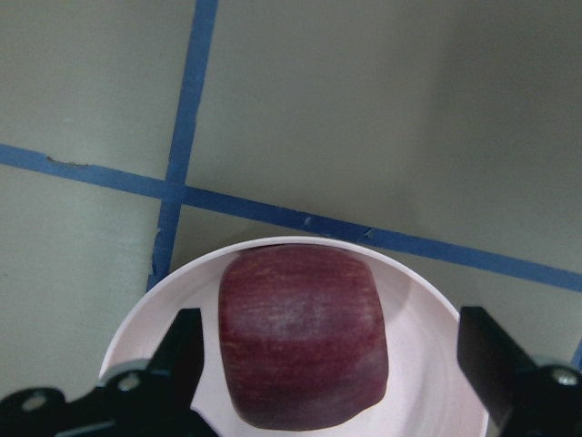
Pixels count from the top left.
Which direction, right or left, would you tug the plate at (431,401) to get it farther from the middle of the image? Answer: right
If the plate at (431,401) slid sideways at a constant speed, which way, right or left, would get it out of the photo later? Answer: left
